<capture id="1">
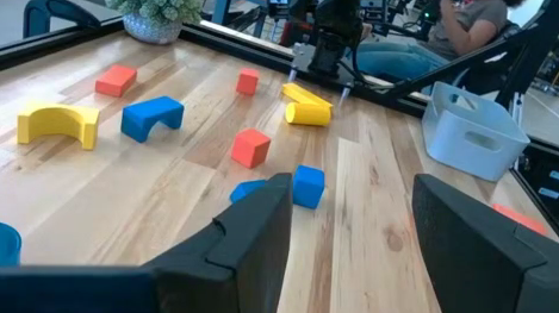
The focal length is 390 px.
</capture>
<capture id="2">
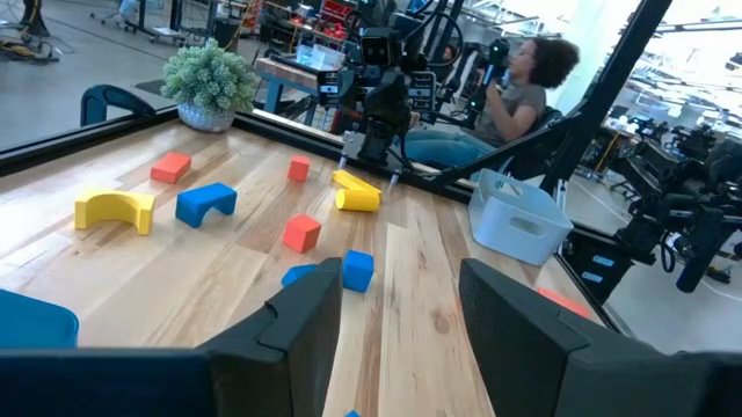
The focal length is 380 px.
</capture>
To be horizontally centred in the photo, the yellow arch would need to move right.
